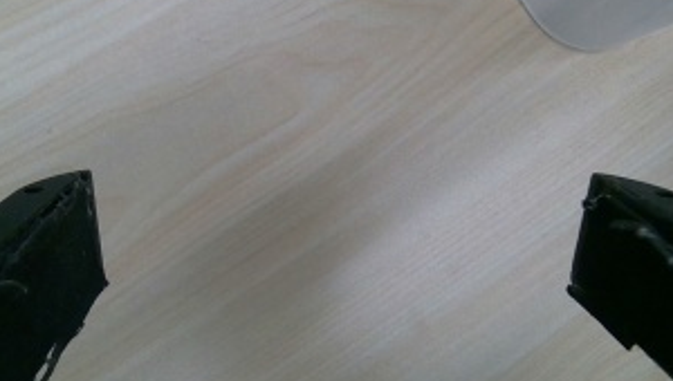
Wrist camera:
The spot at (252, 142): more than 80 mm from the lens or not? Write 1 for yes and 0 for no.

1

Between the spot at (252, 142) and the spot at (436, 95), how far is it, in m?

Approximately 0.074 m.

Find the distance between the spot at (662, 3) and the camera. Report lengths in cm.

Around 21.0 cm.

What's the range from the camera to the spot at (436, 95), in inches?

Around 7.6 in.

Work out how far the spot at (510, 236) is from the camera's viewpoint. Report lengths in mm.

I'd estimate 196 mm.

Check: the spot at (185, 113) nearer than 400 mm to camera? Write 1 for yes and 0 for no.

1

